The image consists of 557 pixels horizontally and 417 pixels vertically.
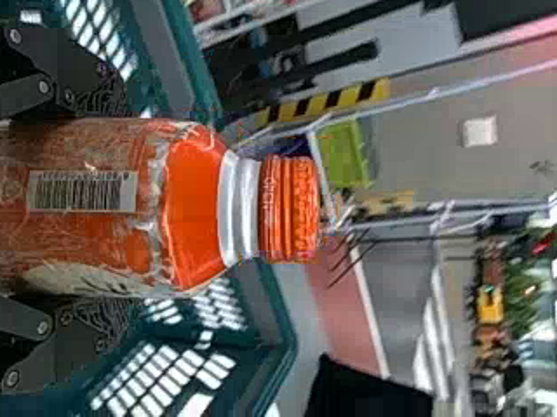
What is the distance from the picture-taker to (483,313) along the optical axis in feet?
13.37

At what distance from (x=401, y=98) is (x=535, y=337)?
11.389 feet

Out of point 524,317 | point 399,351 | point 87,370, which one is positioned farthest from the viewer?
point 524,317

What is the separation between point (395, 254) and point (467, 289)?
44.60 inches

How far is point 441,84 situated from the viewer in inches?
71.40

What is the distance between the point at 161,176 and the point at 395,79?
1993 millimetres

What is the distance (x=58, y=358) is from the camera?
0.13 metres

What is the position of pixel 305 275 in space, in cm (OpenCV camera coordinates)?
(21.3, 53.3, 300.8)

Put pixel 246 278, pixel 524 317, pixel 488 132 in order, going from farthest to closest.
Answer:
pixel 524 317 > pixel 488 132 > pixel 246 278

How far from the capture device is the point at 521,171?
1791 mm

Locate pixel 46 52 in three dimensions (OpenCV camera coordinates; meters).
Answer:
(-0.079, -0.053, 0.125)

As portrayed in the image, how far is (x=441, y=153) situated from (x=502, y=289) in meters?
2.75

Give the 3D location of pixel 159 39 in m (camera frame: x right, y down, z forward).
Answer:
(-0.098, -0.139, 0.305)

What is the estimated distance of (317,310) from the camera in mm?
3151

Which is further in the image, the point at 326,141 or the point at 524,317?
the point at 524,317

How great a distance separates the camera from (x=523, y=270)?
12.512 ft

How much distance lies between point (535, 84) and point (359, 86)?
30.50 inches

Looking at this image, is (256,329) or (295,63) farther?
(295,63)

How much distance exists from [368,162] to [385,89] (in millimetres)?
389

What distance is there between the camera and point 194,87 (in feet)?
1.03

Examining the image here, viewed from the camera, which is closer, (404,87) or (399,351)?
(404,87)

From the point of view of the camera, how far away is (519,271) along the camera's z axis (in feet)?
12.56

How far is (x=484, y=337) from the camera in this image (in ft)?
13.50
